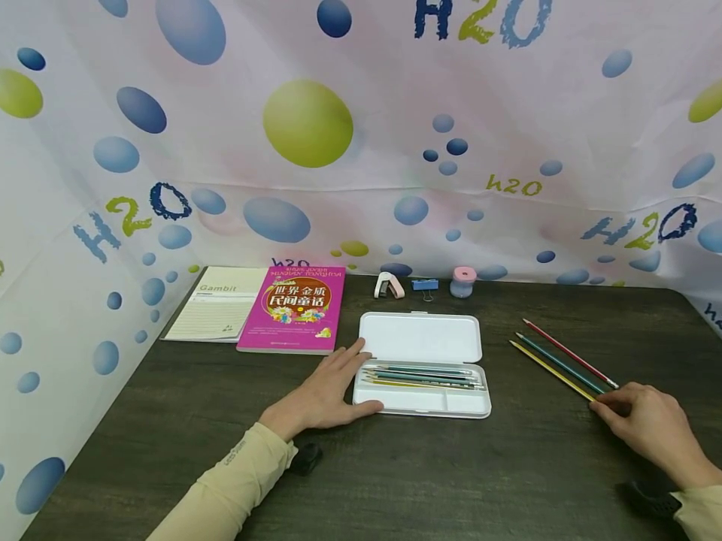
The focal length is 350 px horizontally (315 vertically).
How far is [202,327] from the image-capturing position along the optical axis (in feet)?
2.101

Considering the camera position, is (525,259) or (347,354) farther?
(525,259)

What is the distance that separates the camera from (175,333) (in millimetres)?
638

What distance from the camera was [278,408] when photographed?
0.448 meters

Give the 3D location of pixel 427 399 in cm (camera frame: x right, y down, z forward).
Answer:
(9.9, 21.2, 52.5)

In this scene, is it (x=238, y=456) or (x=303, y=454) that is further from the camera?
(x=303, y=454)

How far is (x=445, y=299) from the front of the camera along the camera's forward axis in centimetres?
70.4

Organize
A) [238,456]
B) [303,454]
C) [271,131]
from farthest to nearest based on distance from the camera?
1. [271,131]
2. [303,454]
3. [238,456]

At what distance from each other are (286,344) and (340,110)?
41.2 cm

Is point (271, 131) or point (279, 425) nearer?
point (279, 425)

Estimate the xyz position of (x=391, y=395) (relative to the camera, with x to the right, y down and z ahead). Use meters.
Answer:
(0.046, 0.208, 0.531)

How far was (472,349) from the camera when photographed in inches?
22.87

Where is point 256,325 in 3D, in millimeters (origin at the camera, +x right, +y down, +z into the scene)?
(-187, 110, 638)

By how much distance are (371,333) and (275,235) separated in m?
0.282

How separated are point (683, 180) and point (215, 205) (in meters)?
0.751

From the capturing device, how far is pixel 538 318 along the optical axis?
0.658 m

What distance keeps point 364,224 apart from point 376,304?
17.5 centimetres

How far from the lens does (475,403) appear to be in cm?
52.2

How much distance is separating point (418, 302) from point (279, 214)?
0.323m

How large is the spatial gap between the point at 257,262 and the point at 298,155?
1.052 ft

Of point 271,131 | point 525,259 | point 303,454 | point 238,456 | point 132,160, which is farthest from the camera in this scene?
point 525,259

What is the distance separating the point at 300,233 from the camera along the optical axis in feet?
2.208

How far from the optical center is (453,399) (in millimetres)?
524
